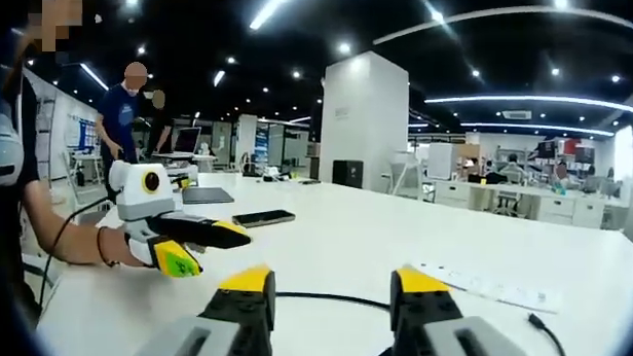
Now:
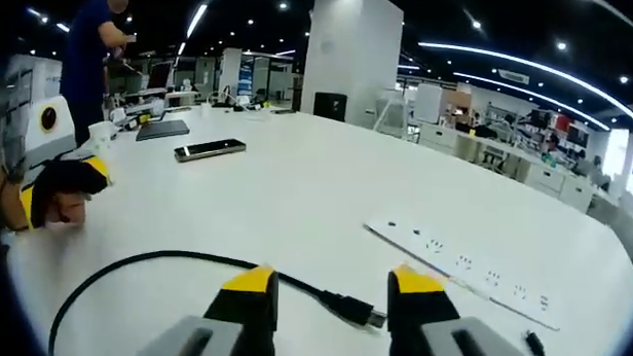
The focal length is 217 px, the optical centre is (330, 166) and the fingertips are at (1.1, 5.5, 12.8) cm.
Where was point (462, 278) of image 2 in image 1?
[475, 290]
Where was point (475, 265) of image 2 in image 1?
[485, 281]
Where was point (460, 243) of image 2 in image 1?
[474, 269]
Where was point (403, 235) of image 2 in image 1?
[430, 270]
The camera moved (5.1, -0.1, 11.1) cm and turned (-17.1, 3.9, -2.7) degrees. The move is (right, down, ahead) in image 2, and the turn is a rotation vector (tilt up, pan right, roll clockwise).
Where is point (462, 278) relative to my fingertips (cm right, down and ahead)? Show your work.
In image 1: (475, 290)
Lens distortion: too large to triangulate
Depth: about 17.1 cm
Right of the camera: about 13.7 cm
Down from the camera: about 11.5 cm
From the fingertips = (right, down, depth) - fingertips = (13.7, 11.5, 17.1) - (1.1, 5.5, 12.8) = (12.6, 6.0, 4.3) cm
Between the fingers? no
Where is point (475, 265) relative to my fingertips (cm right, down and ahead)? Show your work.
In image 1: (485, 281)
Lens distortion: too large to triangulate
Depth: about 18.7 cm
Right of the camera: about 16.5 cm
Down from the camera: about 11.3 cm
From the fingertips = (right, down, depth) - fingertips = (16.5, 11.3, 18.7) - (1.1, 5.5, 12.8) = (15.4, 5.8, 5.9) cm
Between the fingers? no
